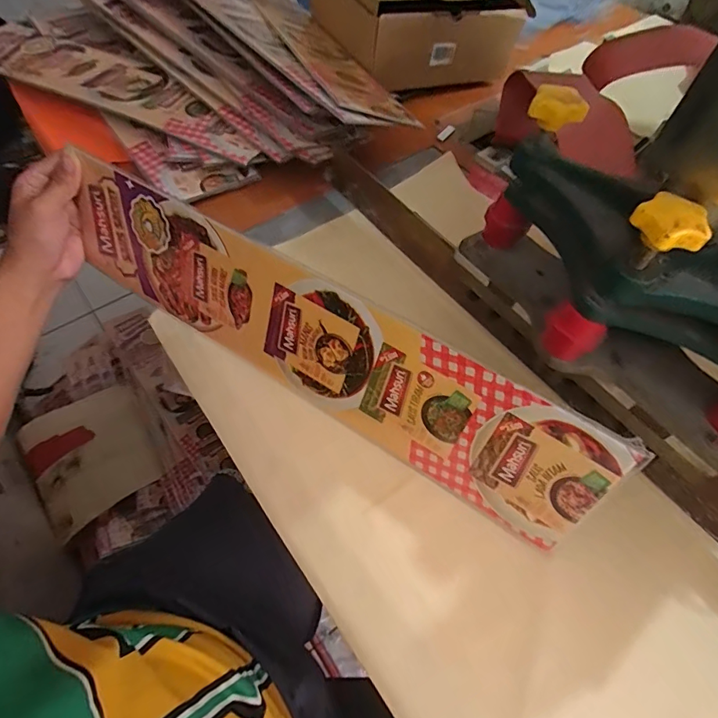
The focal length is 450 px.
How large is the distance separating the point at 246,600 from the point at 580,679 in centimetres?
37.1

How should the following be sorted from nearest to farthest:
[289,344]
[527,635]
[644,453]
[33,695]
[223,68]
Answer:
[33,695]
[644,453]
[527,635]
[289,344]
[223,68]

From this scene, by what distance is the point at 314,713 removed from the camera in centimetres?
43.6

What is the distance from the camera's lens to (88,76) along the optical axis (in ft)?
2.19

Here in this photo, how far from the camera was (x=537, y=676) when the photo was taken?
328 millimetres

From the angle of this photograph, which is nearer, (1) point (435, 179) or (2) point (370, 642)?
(2) point (370, 642)

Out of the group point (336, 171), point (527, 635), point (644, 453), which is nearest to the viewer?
point (644, 453)

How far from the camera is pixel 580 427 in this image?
30.6 centimetres

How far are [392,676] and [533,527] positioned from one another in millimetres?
154

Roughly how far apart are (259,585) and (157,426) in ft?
2.34

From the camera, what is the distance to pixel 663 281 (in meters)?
0.28

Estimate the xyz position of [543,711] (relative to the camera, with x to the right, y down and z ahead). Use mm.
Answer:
(129, 247, 318)

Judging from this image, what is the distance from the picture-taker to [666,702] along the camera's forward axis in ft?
1.07

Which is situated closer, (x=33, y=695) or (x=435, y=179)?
(x=33, y=695)

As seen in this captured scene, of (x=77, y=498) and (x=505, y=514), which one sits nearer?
(x=505, y=514)

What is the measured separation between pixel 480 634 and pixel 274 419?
0.815 ft

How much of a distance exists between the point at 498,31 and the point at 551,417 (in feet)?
2.23

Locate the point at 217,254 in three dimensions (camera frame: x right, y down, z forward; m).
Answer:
(-0.128, -0.095, 0.407)

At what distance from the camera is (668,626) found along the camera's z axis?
35.3 centimetres

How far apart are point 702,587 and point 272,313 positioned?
42.4cm

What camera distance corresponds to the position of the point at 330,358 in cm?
39.5

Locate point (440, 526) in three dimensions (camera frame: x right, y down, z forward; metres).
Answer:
(0.068, 0.141, 0.381)

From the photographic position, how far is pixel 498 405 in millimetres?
332
